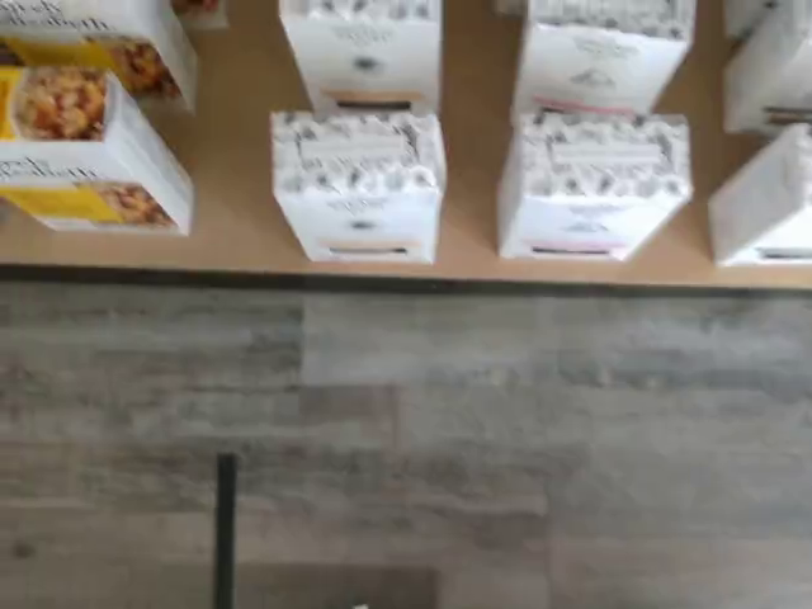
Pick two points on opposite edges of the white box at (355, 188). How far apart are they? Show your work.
Real size ≈ 12.4 cm
Edges: (274, 188), (444, 188)
Size in the image = 444 - 274 = 170 px
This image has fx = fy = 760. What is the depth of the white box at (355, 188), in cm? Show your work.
Depth = focal length * real size / size in the image = 760 * 12.4 / 170 = 55.4 cm
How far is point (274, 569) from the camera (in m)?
0.745
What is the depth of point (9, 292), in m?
0.805
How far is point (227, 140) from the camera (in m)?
0.755
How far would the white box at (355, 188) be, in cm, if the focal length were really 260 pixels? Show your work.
Depth = focal length * real size / size in the image = 260 * 12.4 / 170 = 19.0 cm
